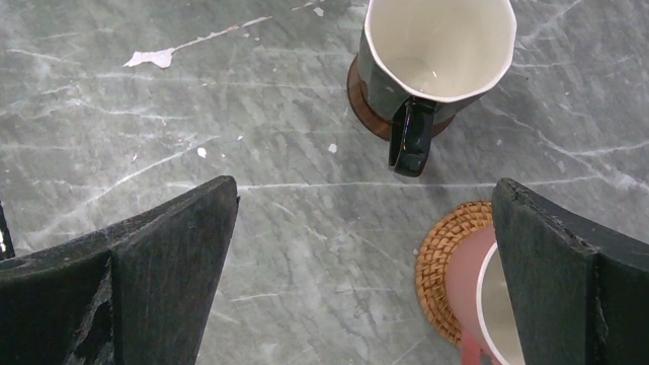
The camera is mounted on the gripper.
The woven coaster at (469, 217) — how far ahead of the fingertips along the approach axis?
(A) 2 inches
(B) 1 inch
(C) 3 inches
C
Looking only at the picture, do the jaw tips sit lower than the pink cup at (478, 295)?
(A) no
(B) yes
A
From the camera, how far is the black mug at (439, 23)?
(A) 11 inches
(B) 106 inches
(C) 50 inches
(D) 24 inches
A
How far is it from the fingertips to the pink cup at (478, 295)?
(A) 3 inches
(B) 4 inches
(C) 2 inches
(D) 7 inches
B
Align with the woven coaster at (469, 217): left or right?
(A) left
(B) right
B
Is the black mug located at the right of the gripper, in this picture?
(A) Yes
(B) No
A
